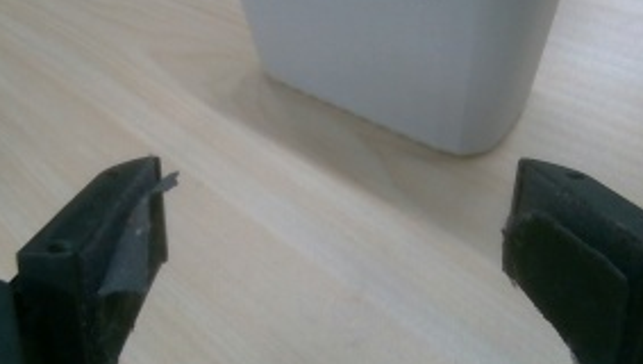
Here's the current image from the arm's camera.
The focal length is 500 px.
Work out how far the holder at (401,5) is from the camera's viewpoint. Answer in centimetres. Round it. Format: JSON Answer: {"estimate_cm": 18}
How far does the camera sit from the spot at pixel (232,87), in centimetres? Round it. Format: JSON Answer: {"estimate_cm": 28}
Between the spot at pixel (144,92) and the spot at pixel (460,180), which is at greater depth? Format: JSON Answer: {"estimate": "spot at pixel (144,92)"}
